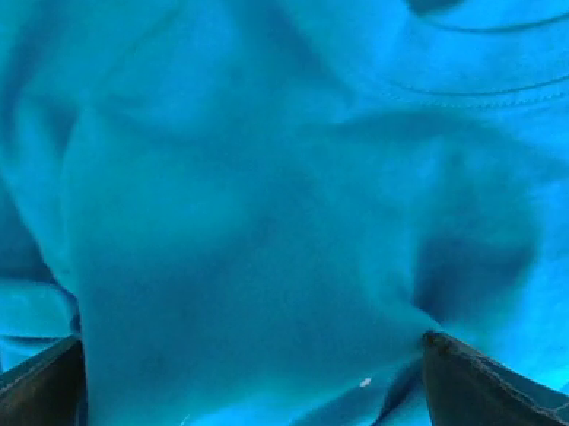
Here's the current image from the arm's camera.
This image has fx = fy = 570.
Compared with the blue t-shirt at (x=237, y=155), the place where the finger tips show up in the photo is lower.
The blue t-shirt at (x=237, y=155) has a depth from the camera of 13.4cm.
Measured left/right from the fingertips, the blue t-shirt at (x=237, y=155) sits 0.5cm to the left.
